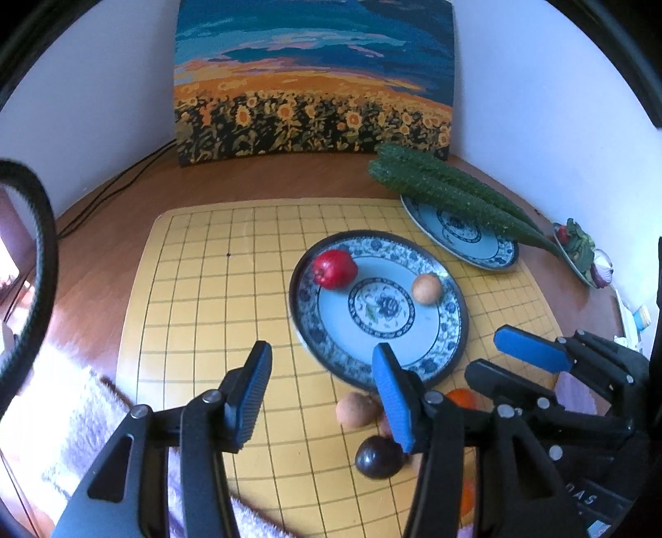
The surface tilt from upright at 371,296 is 88 degrees.
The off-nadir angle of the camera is 41 degrees.
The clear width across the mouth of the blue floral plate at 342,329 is 138 millimetres.
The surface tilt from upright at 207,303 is 89 degrees.
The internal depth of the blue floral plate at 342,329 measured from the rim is 12 millimetres.
